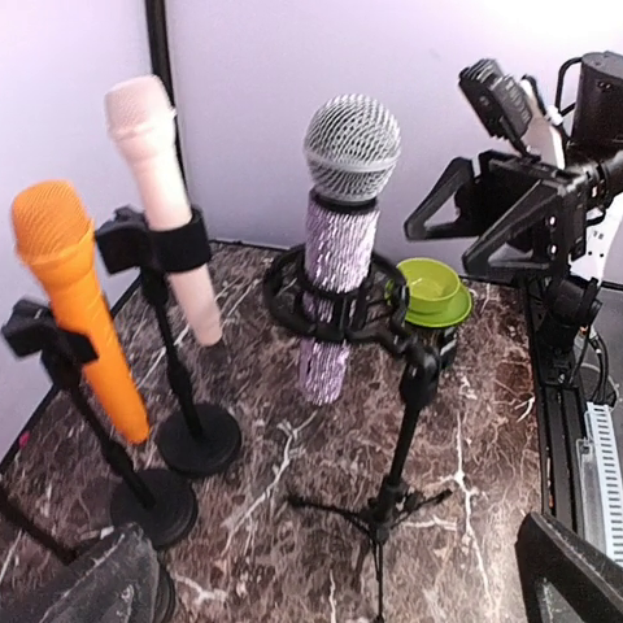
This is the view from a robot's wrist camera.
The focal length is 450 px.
Prompt: Up or down in the image: which way must the glittery microphone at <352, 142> move to reach the black tripod stand at <155, 500>?
Response: Down

Prompt: If the black tripod stand at <155, 500> stays put, must the gripper move to the right to align with it? Reply YES or NO.
Response: NO

Prompt: If the glittery microphone were picked up and set down at the black tripod stand at <155, 500>, which way would it have moved across the image: left or right?
Response: Left

Prompt: depth check: moving the glittery microphone to the black tripod stand at <155, 500>, does it go closer to the camera or farther from it?
Response: Farther

